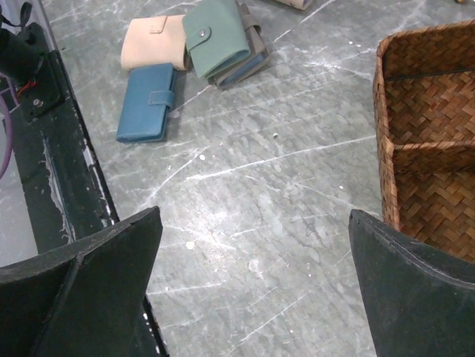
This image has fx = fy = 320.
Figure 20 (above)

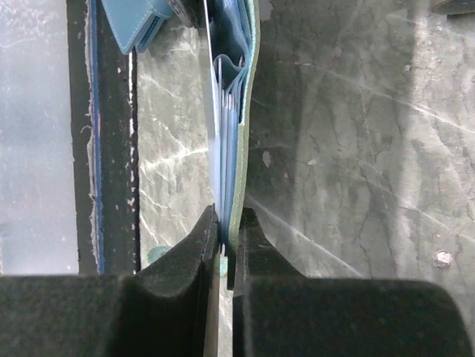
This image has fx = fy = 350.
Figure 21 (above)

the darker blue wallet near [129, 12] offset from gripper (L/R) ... Left: 7.2 cm
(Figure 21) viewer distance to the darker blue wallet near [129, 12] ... 23.3 cm
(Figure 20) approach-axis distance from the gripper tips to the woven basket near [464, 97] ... 19.3 cm
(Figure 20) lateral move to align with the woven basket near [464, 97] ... Right: 21.1 cm
